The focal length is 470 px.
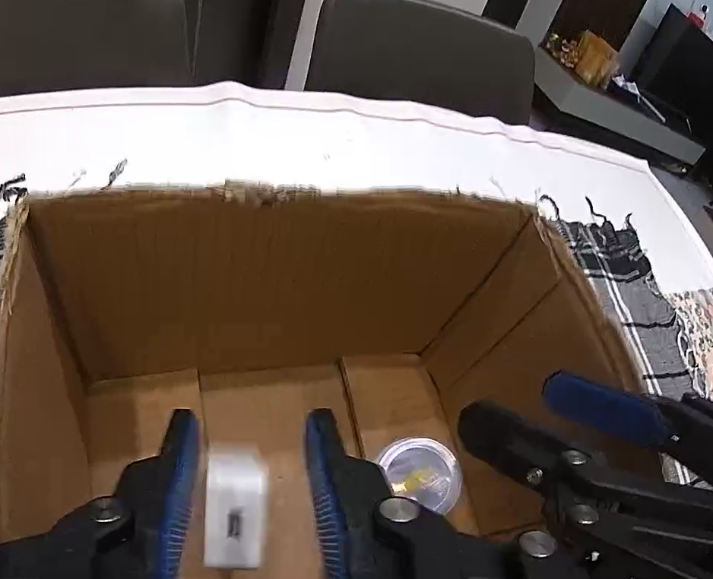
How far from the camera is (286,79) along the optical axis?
4.434ft

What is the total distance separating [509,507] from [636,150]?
3.24 meters

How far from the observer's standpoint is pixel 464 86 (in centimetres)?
61.6

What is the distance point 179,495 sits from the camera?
77 mm

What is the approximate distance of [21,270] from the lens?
0.392 ft

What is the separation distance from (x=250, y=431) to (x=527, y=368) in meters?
0.16

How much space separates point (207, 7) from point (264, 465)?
1.50m

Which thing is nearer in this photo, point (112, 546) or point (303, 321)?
point (112, 546)

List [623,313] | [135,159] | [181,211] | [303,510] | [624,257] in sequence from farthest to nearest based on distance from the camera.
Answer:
1. [624,257]
2. [623,313]
3. [135,159]
4. [303,510]
5. [181,211]

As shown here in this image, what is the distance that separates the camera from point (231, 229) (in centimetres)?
17.0

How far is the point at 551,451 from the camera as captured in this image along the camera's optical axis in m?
0.12

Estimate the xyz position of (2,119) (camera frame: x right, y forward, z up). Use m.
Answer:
(-0.332, 0.336, 0.174)

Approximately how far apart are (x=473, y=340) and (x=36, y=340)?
22.9cm

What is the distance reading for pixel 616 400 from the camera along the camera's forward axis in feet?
0.52

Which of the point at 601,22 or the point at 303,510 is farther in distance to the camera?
the point at 601,22

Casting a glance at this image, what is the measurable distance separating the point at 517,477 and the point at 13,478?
0.14 metres

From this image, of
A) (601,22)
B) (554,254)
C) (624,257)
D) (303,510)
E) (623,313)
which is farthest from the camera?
(601,22)

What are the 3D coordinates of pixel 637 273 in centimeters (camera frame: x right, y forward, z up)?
(35.0, 50.0, 2.2)

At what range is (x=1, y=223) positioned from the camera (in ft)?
0.90

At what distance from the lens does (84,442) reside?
0.20 metres

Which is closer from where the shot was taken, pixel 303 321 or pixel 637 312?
pixel 303 321

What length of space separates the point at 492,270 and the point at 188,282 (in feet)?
0.53

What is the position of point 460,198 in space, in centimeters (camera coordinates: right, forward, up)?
(4.7, 20.3, 4.0)
